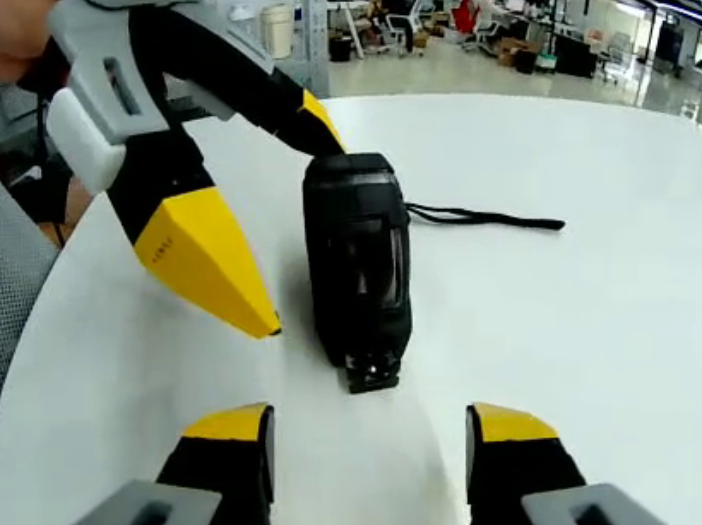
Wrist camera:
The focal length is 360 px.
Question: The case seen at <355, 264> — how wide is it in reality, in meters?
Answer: Somewhere near 0.043 m.

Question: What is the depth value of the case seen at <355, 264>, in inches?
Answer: Around 5.7 in.

